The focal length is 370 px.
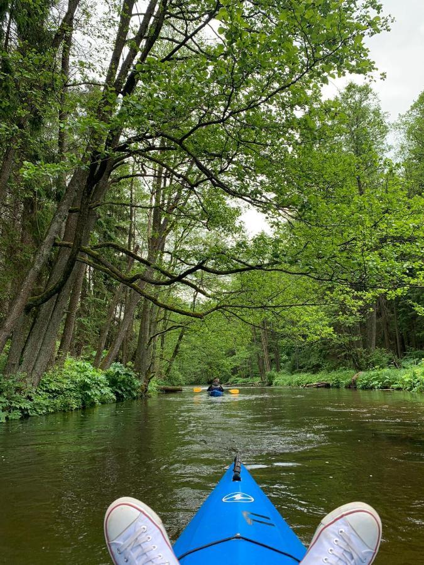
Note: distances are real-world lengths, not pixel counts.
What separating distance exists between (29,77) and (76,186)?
2.98 m

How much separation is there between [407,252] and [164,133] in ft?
15.5

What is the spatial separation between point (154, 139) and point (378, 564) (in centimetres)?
644

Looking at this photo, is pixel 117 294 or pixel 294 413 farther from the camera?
pixel 117 294

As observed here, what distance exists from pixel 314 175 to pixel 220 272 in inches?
89.6

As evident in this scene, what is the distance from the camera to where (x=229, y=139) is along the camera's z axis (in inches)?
243

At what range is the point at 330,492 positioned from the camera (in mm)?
3529

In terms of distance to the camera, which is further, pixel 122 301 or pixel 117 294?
pixel 122 301

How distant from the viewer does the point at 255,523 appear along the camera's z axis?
2.03 metres

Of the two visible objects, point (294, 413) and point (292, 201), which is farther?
point (294, 413)

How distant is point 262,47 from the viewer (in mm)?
4383

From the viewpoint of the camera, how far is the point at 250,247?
6.52m

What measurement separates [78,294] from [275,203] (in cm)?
817

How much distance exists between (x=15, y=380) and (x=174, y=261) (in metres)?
5.38

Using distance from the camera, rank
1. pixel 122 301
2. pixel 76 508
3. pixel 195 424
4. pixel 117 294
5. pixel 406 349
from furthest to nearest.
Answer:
pixel 406 349
pixel 122 301
pixel 117 294
pixel 195 424
pixel 76 508

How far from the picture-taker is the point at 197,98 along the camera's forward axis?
4969 mm

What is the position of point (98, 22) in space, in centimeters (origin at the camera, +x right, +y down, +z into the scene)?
(-256, -589, 847)

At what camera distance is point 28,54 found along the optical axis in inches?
221

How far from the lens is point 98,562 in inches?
90.8

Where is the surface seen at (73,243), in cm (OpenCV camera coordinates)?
(-266, -74, 717)

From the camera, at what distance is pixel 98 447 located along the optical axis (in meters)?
5.71

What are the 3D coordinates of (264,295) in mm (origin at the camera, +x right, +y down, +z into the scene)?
(1223, 317, 8773)

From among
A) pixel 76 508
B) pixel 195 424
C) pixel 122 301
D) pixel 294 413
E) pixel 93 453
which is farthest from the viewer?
pixel 122 301
